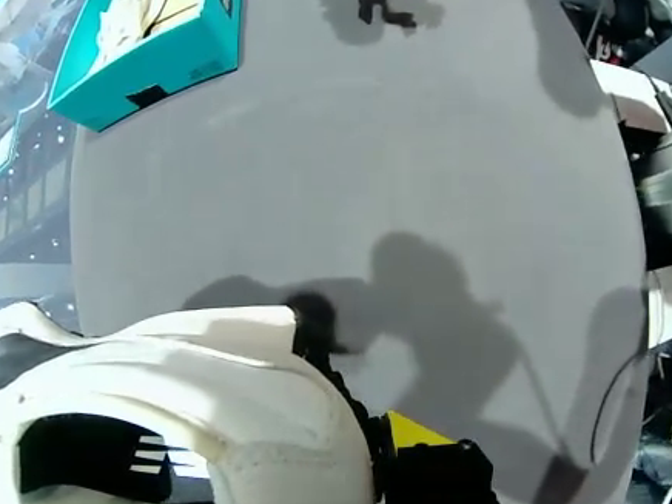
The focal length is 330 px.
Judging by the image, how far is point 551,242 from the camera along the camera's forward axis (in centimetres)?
37.8

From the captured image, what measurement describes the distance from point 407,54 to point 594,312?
18.57 inches

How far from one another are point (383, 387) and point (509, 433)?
20.5 centimetres

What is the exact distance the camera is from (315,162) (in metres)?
0.42

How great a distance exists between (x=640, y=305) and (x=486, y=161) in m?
0.35

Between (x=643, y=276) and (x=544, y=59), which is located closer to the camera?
(x=643, y=276)

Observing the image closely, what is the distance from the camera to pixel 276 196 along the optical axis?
0.42m

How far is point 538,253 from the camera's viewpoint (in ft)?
1.24

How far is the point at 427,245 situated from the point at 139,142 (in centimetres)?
47.7

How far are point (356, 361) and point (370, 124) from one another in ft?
1.02

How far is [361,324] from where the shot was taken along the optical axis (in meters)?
0.40

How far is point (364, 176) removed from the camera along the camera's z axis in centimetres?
40.9

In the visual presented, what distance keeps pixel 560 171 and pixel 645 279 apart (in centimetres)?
24.0

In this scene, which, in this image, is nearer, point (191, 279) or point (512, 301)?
point (512, 301)

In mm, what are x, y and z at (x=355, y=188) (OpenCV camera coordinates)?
(23, -80, 409)

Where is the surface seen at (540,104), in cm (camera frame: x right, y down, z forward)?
(29.9, -24.0, 39.2)

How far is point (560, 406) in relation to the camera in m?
0.36

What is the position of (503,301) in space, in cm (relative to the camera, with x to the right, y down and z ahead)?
(21.6, 6.0, 38.0)

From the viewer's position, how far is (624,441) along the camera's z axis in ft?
1.08

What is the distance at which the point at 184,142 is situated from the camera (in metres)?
0.44
